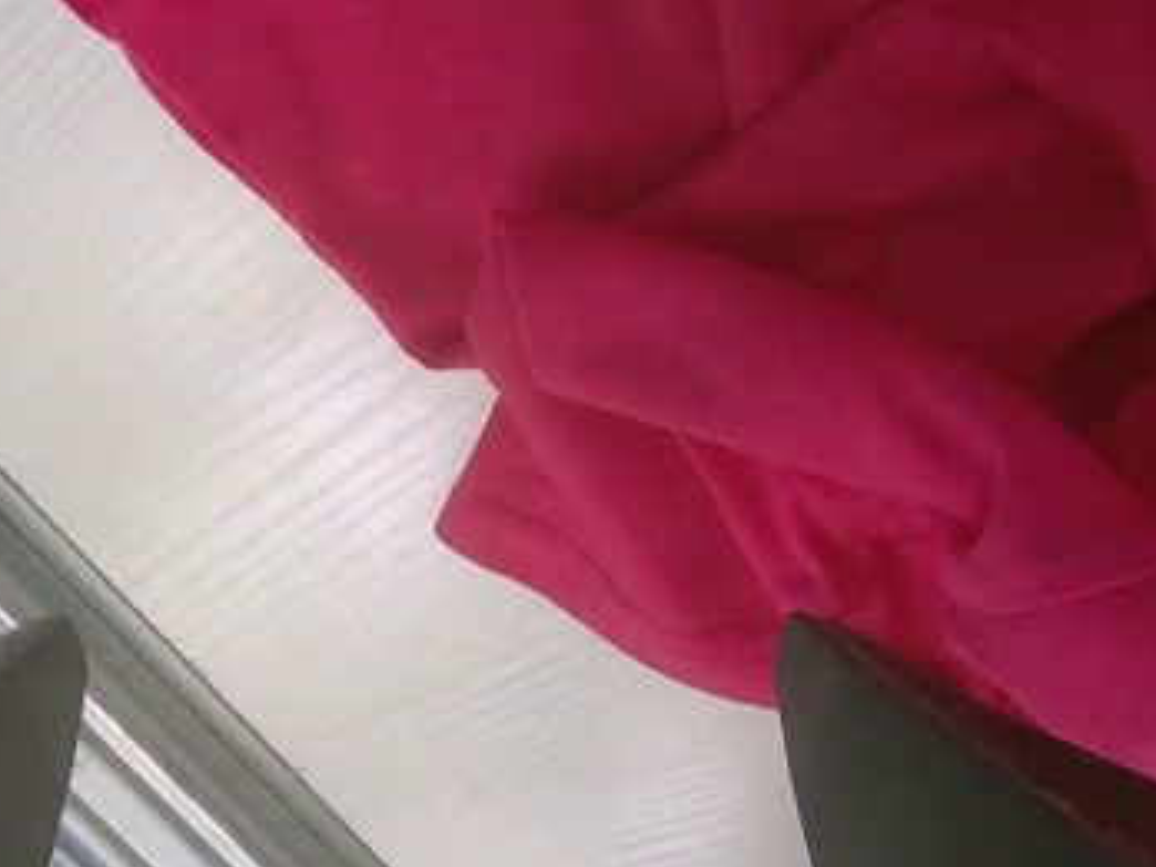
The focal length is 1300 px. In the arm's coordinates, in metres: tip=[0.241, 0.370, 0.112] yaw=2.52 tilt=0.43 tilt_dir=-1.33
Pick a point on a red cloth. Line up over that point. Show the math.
Red cloth: at (915, 111)
Where the gripper would land: (573, 358)
Offset right in the image ≈ 0.044 m
Offset up in the image ≈ 0.040 m
Image right, in the arm's axes = (cos(yaw), sin(yaw)) = (cos(2.52), sin(2.52)) = (-0.813, 0.582)
Image up, in the arm's axes = (-sin(yaw), cos(yaw)) = (-0.582, -0.813)
Move = offset right × image right + offset up × image up = 0.044 × (-0.813, 0.582) + 0.040 × (-0.582, -0.813) = (-0.059, -0.007) m
New position = tip + move = (0.241, 0.370) + (-0.059, -0.007) = (0.182, 0.363) m
Length of the move = √((-0.059)² + (-0.007)²) = 0.059 m
Lined up to begin with (within 0.02 m)? 0.059 ≥ 0.02, so no
